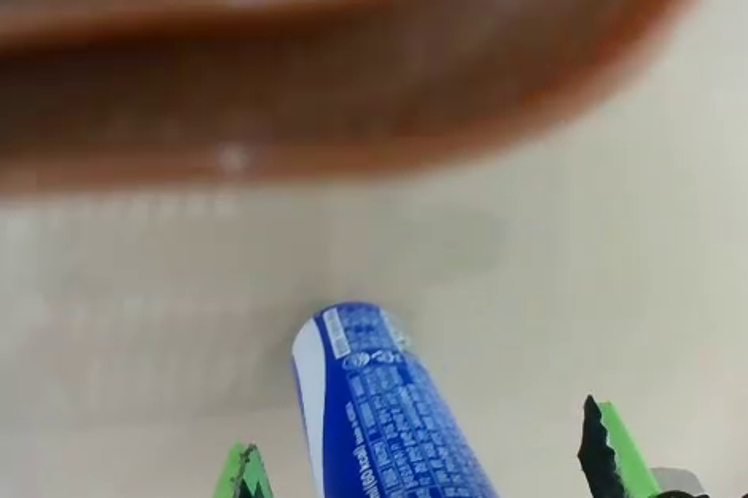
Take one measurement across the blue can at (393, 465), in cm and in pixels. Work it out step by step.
Actual size ≈ 4.7 cm
Endpoints: (315, 483), (469, 449)
Apparent size = √((469 − 315)² + (483 − 449)²) = 158 px
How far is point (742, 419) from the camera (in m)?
0.36
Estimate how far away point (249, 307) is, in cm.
23.9
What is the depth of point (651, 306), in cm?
29.4
